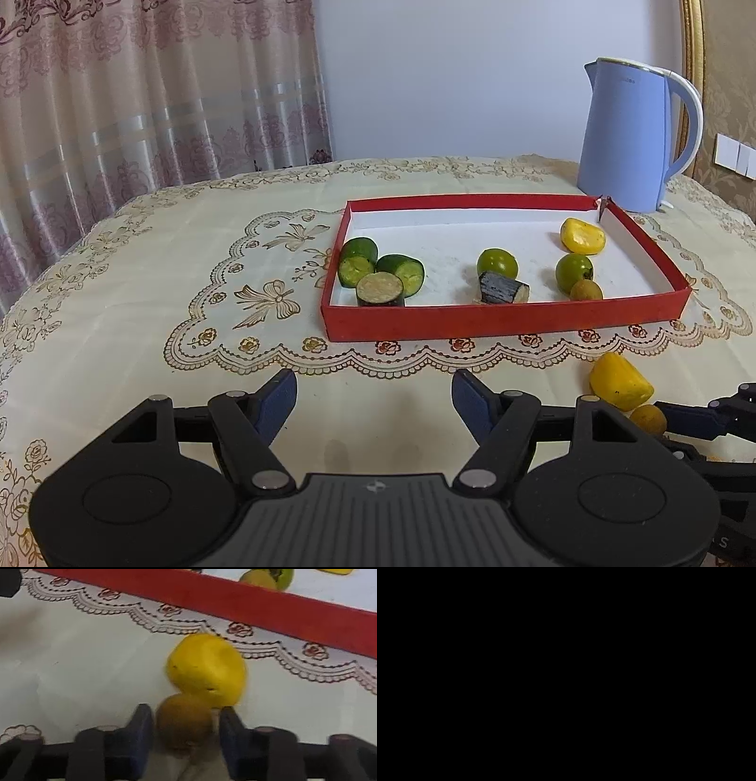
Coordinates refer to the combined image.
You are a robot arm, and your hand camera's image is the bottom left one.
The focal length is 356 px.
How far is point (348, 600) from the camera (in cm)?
26.5
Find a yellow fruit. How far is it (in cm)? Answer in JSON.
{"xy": [205, 670], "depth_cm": 17.5}
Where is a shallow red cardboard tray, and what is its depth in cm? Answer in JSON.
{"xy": [220, 599], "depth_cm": 23.3}
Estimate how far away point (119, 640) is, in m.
0.224
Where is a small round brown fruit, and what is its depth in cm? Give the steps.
Location: (185, 723)
Edge pixels: (159, 734), (208, 705)
Size in the image = sqrt((208 - 159)^2 + (734 - 705)^2) = 57 px
True size ≈ 2.3 cm
Depth = focal length * true size / size in the image = 356 * 2.3 / 57 = 14.4 cm
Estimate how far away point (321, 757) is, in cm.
8.5
